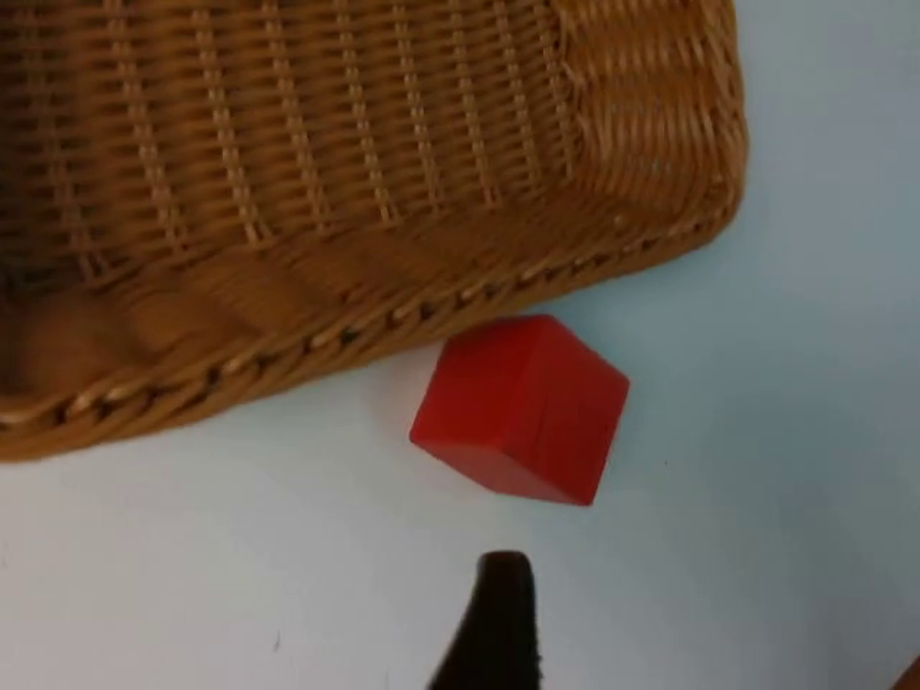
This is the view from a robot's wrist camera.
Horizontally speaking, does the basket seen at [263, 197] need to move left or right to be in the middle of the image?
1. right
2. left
1.
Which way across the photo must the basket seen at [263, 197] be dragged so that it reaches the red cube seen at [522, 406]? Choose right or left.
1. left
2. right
2.
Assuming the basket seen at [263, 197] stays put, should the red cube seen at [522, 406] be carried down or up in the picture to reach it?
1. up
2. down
1.
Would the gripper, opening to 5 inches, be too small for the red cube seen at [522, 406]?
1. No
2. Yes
1.
